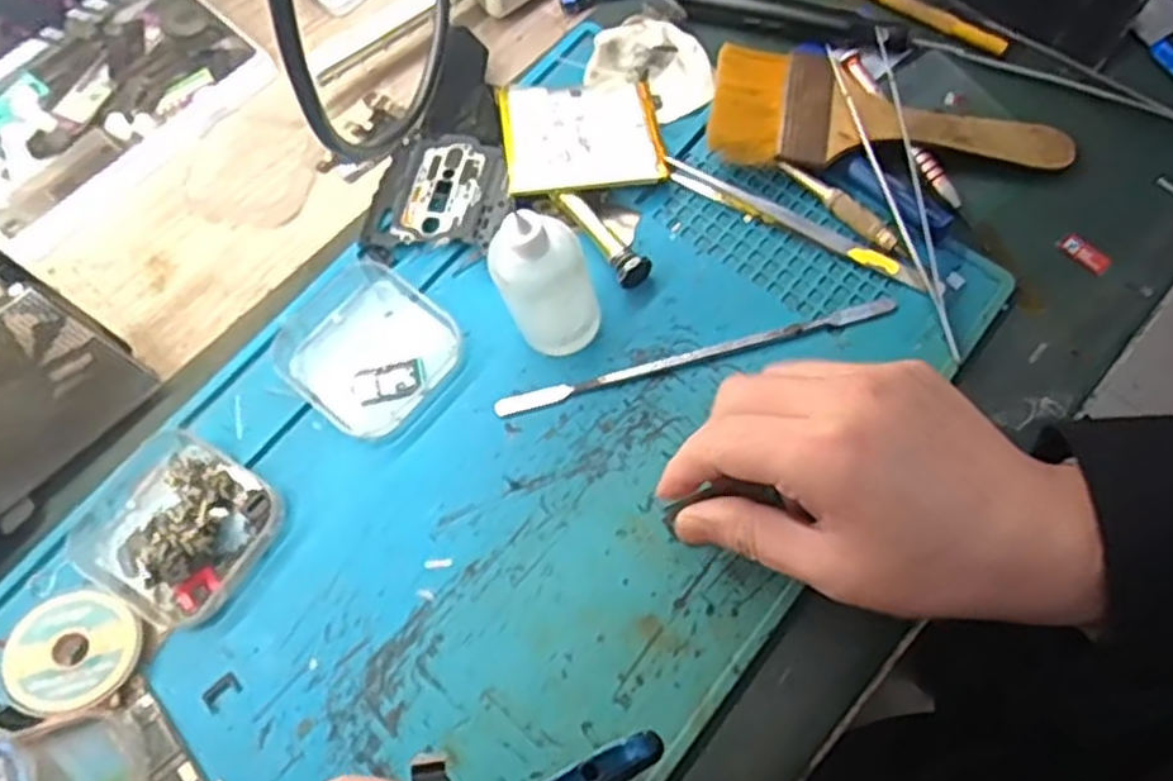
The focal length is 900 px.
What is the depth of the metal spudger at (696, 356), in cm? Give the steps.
Opposite edges: (493, 412), (897, 305)
Real size ≈ 17.7 cm
Apparent size = √((897 - 493)² + (412 - 305)²) = 418 px
Distance = focal length × real size / apparent size = 900 × 17.7 / 418 = 38.1 cm
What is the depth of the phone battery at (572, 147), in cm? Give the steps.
Opposite edges: (503, 142), (663, 142)
Real size ≈ 7.3 cm
Apparent size = 663 - 503 = 160 px
Distance = focal length × real size / apparent size = 900 × 7.3 / 160 = 41.1 cm
